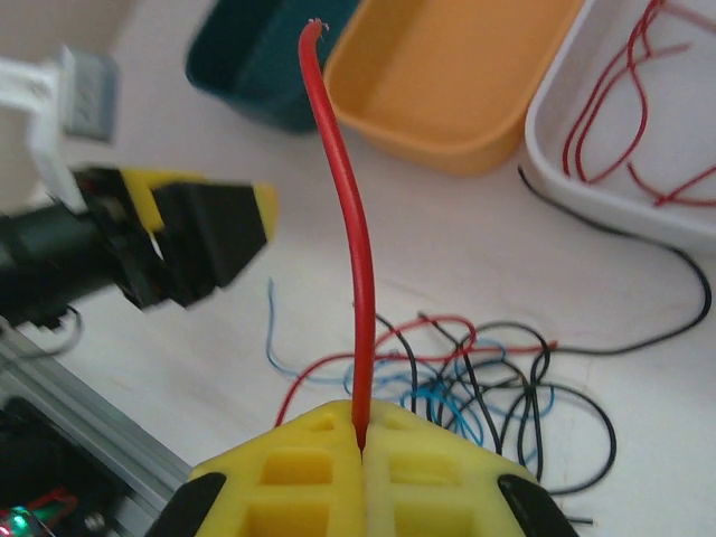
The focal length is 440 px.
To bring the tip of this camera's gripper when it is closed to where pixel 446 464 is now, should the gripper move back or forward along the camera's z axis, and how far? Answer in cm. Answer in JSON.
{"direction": "back", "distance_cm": 2.3}

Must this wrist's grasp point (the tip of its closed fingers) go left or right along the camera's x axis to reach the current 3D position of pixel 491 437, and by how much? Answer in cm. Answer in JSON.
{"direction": "right", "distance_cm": 9.1}

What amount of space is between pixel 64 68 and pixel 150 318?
284 millimetres

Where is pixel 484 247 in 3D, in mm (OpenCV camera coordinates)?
(98, -16, 333)

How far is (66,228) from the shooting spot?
8.74 inches

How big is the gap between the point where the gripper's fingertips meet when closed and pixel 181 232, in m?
0.16

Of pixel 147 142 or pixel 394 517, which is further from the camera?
pixel 147 142

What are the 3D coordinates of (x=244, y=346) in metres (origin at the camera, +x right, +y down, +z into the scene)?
(-0.099, 0.069, 0.389)

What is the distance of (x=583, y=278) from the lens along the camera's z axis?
0.30 meters

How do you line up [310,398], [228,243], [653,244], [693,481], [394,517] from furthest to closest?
[310,398] → [653,244] → [693,481] → [228,243] → [394,517]

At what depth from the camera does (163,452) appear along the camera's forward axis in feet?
1.27

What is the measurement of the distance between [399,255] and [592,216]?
5.55 inches

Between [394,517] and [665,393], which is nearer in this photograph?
[394,517]

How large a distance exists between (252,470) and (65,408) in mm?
485

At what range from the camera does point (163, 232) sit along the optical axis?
22.0cm

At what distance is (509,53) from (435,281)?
0.20 m

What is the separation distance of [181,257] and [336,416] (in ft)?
0.55

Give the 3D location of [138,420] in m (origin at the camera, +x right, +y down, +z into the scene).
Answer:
(-0.205, 0.143, 0.411)

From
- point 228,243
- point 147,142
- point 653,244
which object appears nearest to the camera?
point 228,243

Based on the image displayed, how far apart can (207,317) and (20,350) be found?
26.2 centimetres

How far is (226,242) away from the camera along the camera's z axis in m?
0.23

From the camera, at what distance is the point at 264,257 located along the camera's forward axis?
0.41 meters

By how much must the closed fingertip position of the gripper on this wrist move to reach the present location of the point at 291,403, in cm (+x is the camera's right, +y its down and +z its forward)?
(-5.4, 7.6, 26.4)

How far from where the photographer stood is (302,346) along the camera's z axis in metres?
0.37

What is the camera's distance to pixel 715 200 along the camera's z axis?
28.1 centimetres

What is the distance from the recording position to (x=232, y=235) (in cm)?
23.1

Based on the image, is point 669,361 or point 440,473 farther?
point 669,361
